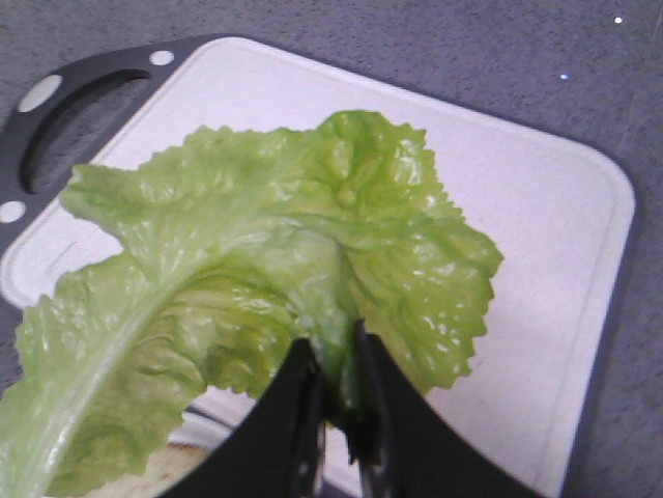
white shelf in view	No
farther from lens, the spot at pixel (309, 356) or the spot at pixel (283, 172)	The spot at pixel (283, 172)
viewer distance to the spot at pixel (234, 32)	15.4 inches
